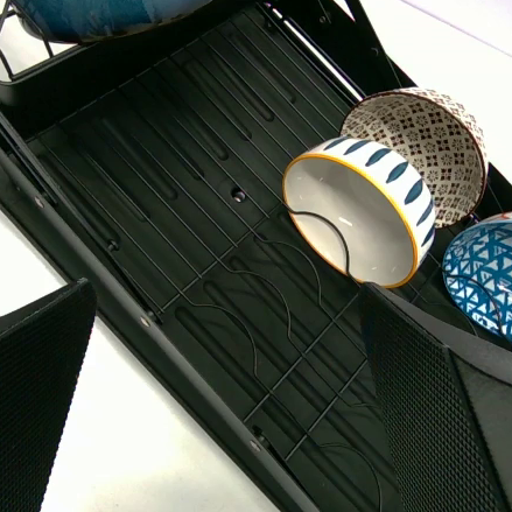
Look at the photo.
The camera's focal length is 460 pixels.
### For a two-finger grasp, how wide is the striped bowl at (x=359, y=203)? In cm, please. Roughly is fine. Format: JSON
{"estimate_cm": 10}

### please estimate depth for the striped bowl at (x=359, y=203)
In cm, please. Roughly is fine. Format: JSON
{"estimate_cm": 34}

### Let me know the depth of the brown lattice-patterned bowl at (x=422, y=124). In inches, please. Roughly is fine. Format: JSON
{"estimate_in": 14}

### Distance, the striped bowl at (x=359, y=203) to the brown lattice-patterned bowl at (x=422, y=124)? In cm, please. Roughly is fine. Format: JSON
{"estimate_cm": 9}

